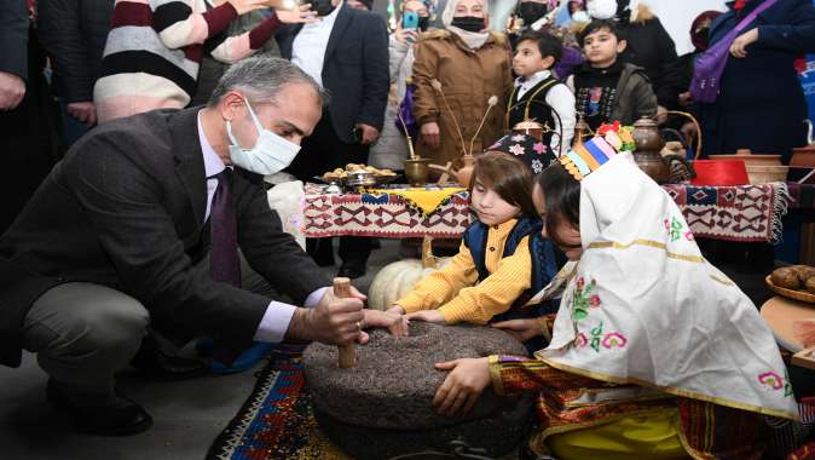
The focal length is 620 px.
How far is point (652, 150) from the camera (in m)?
3.532
